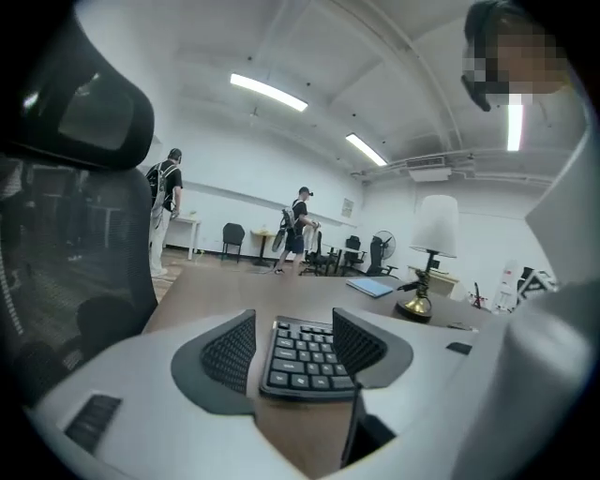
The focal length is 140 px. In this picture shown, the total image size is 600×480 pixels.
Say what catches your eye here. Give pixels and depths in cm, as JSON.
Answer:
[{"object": "keyboard", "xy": [300, 361], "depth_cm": 16.6}]

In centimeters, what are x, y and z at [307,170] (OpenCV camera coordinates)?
(22.9, -198.9, 377.5)

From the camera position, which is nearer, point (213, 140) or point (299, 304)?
point (299, 304)

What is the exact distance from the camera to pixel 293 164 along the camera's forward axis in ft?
11.702

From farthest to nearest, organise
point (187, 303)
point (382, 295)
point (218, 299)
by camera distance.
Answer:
point (382, 295) → point (218, 299) → point (187, 303)

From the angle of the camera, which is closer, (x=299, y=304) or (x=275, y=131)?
(x=299, y=304)

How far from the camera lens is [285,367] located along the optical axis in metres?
0.151

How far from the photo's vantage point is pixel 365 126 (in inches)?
99.84

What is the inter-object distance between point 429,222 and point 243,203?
3.529 m

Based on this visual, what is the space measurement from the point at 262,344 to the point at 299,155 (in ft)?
13.849

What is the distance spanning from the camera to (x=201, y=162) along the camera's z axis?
2.596 meters

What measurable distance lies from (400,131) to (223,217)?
4.591 metres

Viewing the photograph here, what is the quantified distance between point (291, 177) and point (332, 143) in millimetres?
1496

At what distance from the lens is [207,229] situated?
9.874 ft

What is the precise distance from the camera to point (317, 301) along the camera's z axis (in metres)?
0.399

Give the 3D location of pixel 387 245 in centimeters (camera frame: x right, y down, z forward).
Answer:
(259.1, 15.3, 373.8)

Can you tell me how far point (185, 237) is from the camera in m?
2.780

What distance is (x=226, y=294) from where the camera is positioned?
31.8cm
